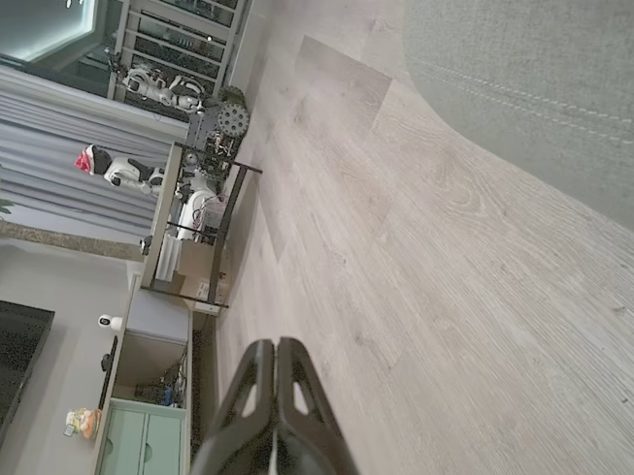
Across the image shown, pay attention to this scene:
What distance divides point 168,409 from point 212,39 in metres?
2.96

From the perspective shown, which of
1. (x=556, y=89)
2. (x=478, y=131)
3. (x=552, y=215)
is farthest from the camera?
(x=552, y=215)

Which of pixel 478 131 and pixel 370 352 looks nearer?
pixel 478 131

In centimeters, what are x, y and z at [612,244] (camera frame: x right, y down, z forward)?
(34.4, 1.1, 60.0)

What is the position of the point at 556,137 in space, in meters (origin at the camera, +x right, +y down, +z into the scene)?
(0.160, -0.066, 0.348)

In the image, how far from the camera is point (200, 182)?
3.67 m

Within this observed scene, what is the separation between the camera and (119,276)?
319.1 centimetres

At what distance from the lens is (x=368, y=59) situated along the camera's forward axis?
1505mm

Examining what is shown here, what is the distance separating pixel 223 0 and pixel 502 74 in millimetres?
3833

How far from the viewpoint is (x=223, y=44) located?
3876mm

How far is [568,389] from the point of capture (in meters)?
0.60

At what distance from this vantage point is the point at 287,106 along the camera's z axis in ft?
7.67

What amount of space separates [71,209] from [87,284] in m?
1.02

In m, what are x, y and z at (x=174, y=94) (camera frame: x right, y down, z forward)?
(-0.976, -0.970, 3.309)

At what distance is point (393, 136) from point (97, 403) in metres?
1.93

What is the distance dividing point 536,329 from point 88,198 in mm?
3760

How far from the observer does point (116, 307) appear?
9.496 ft

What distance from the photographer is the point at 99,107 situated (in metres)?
3.66

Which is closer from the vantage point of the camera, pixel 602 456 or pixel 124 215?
pixel 602 456

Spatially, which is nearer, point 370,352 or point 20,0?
point 370,352

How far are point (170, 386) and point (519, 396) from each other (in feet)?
6.42

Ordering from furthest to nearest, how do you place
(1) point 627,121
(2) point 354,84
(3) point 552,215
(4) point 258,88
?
1. (4) point 258,88
2. (2) point 354,84
3. (3) point 552,215
4. (1) point 627,121

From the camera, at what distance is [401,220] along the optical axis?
1074 millimetres
